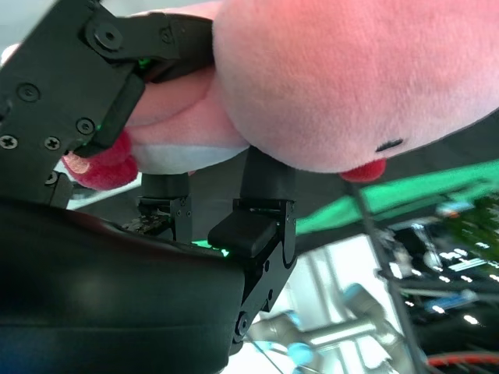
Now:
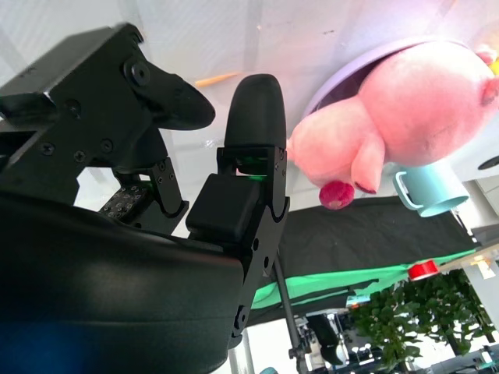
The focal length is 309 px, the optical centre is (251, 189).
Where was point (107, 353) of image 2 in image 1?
on the gripper
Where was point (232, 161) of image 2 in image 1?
moved
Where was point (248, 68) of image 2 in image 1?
out of view
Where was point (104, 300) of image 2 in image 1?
on the gripper
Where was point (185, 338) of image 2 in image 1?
on the gripper
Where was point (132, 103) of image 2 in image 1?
on the gripper
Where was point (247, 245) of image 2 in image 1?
on the gripper
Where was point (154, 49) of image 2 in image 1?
out of view
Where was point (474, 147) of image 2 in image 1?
out of view
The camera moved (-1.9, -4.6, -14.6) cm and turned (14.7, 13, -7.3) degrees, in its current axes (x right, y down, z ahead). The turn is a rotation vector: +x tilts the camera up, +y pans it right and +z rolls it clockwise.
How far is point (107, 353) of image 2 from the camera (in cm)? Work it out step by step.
Same point in image 1: it moves with the camera, so can't triangulate
Depth ≈ 5.9 cm
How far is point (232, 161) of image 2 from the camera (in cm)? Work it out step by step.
Same point in image 1: it moved, so can't triangulate
Depth ≈ 13.4 cm
